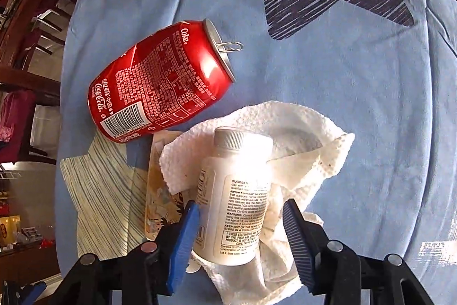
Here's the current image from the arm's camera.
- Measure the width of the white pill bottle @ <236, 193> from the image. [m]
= 0.044
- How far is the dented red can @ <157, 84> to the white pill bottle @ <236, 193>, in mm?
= 89
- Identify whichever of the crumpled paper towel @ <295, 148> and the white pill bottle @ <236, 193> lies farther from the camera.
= crumpled paper towel
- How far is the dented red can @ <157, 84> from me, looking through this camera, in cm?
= 13.2
